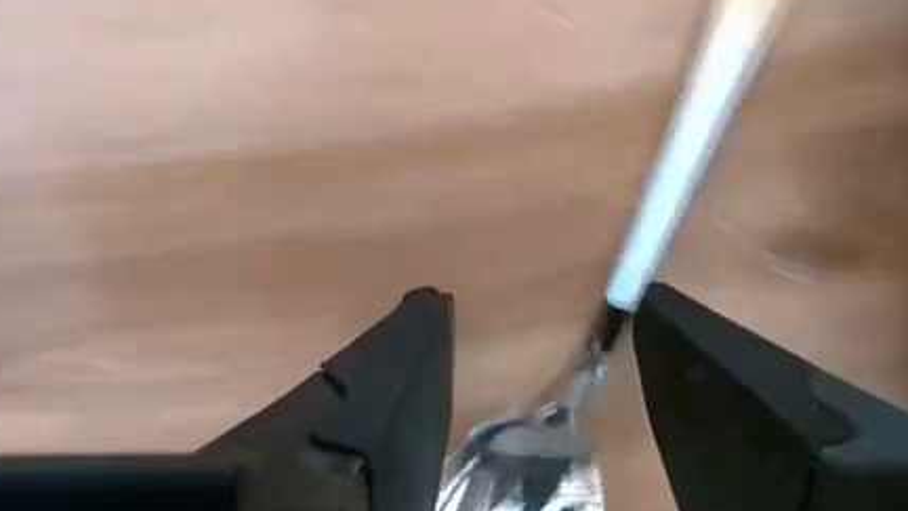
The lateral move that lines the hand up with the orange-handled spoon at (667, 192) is 0.017 meters right.
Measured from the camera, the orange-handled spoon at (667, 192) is 0.102 meters away.
